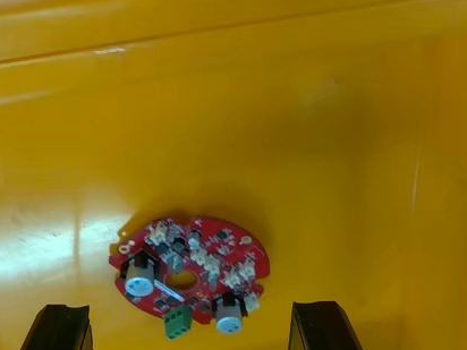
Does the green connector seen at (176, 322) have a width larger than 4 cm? No
